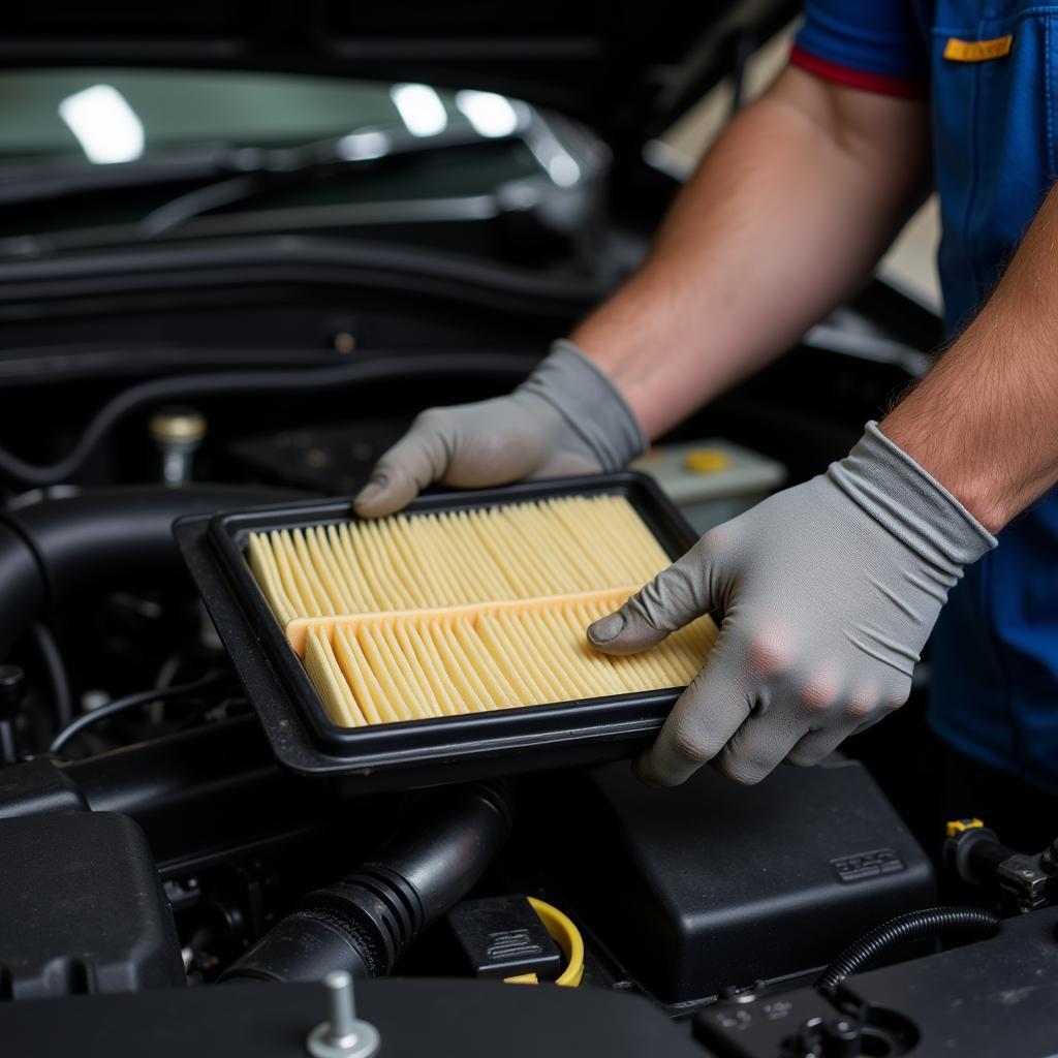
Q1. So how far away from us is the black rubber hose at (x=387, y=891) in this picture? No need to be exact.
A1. 0.92 m

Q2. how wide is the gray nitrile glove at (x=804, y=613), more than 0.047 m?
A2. yes

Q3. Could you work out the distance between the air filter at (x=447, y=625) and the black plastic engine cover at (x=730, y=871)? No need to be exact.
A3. 0.18 m

